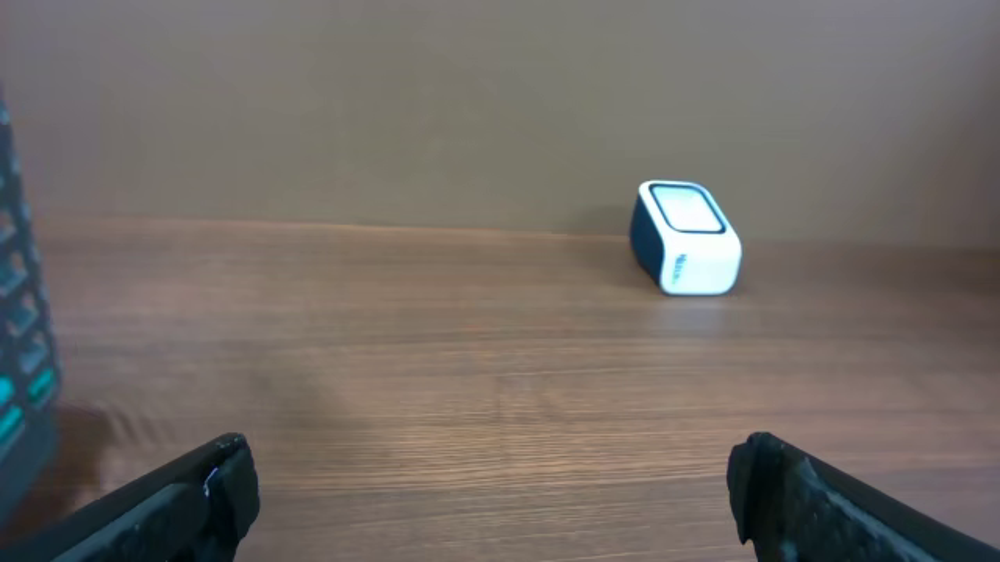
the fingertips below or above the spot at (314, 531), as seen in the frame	above
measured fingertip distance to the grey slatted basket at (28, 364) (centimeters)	29.6
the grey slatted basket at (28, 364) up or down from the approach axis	down
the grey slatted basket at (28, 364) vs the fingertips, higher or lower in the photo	higher
